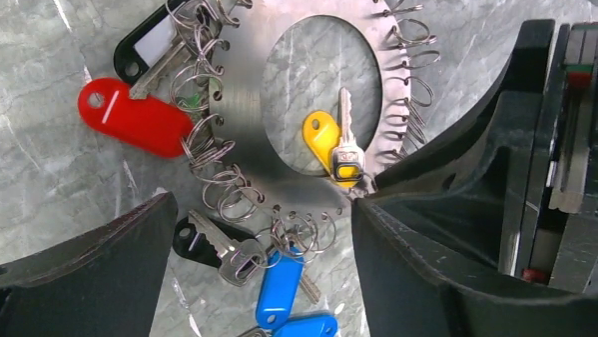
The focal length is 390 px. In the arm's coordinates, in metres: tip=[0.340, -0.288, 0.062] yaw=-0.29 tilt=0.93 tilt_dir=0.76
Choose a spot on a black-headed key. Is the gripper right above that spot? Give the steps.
Black-headed key: at (199, 237)
Going straight down, the gripper lands at: (211, 184)
Gap right in the picture ≈ -0.007 m
Gap up in the picture ≈ -0.025 m
Picture right, in the arm's axes = (cos(yaw), sin(yaw)) = (cos(-0.29), sin(-0.29)) = (0.958, -0.286)
Picture up, in the arm's axes = (-sin(yaw), cos(yaw)) = (0.286, 0.958)
Move = gap right · picture right + gap up · picture up = -0.007 · (0.958, -0.286) + (-0.025) · (0.286, 0.958) = (-0.014, -0.022) m
New position = tip + move = (0.340, -0.288) + (-0.014, -0.022) = (0.326, -0.310) m
Distance to move = √((-0.014)² + (-0.022)²) = 0.026 m
Lined up (within 0.02 m)? 0.026 ≥ 0.02, so no
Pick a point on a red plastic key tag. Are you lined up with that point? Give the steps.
Red plastic key tag: at (134, 120)
Going straight down, the gripper lands at: (211, 184)
Gap right in the picture ≈ -0.036 m
Gap up in the picture ≈ 0.031 m
Picture right, in the arm's axes = (cos(yaw), sin(yaw)) = (cos(-0.29), sin(-0.29)) = (0.958, -0.286)
Picture up, in the arm's axes = (-sin(yaw), cos(yaw)) = (0.286, 0.958)
Move = gap right · picture right + gap up · picture up = -0.036 · (0.958, -0.286) + 0.031 · (0.286, 0.958) = (-0.026, 0.040) m
New position = tip + move = (0.340, -0.288) + (-0.026, 0.040) = (0.314, -0.248) m
Distance to move = √((-0.026)² + 0.040²) = 0.048 m
Lined up (within 0.02 m)? 0.048 ≥ 0.02, so no
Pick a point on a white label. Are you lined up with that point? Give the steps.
White label: at (149, 45)
Going straight down, the gripper lands at: (211, 184)
Gap right in the picture ≈ -0.029 m
Gap up in the picture ≈ 0.061 m
Picture right, in the arm's axes = (cos(yaw), sin(yaw)) = (cos(-0.29), sin(-0.29)) = (0.958, -0.286)
Picture up, in the arm's axes = (-sin(yaw), cos(yaw)) = (0.286, 0.958)
Move = gap right · picture right + gap up · picture up = -0.029 · (0.958, -0.286) + 0.061 · (0.286, 0.958) = (-0.010, 0.067) m
New position = tip + move = (0.340, -0.288) + (-0.010, 0.067) = (0.330, -0.221) m
Distance to move = √((-0.010)² + 0.067²) = 0.068 m
Lined up (within 0.02 m)? 0.068 ≥ 0.02, so no
